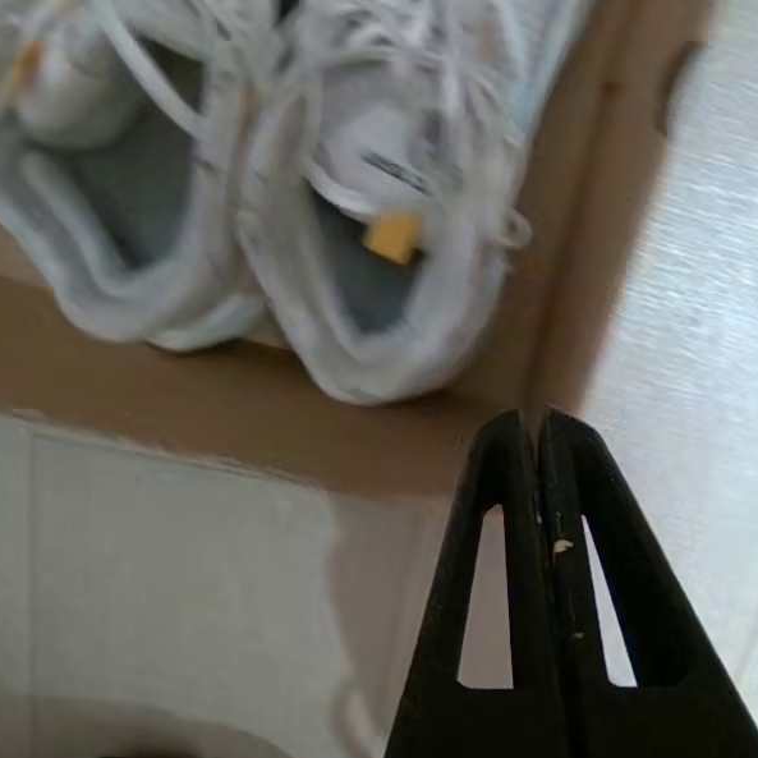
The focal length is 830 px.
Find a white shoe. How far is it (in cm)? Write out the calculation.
Pixel: (414, 81)
Edges: (251, 144), (520, 215)
Span in the image = sqrt((520 - 251)^2 + (215 - 144)^2) = 278 px
Real span ≈ 8.6 cm
Distance = focal length * real span / span in the image = 830 * 8.6 / 278 = 25.7 cm
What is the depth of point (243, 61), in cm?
25.0
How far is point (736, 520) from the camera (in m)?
0.439
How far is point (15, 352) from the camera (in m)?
0.319
